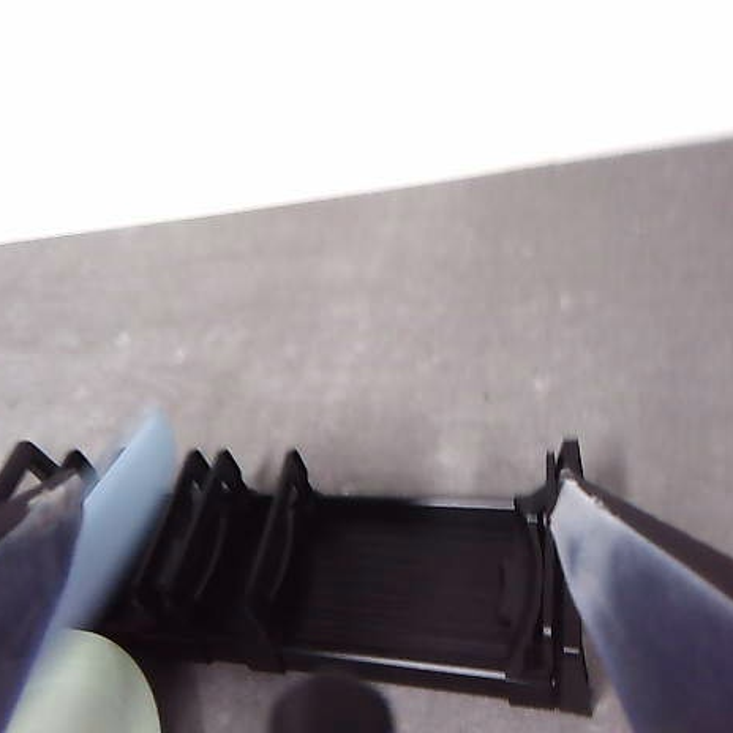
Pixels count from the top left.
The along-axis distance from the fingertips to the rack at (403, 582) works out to 24.6 cm.
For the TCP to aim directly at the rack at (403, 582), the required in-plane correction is 5.2 cm right and 22.1 cm down.
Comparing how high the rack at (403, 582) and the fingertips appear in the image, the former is lower.
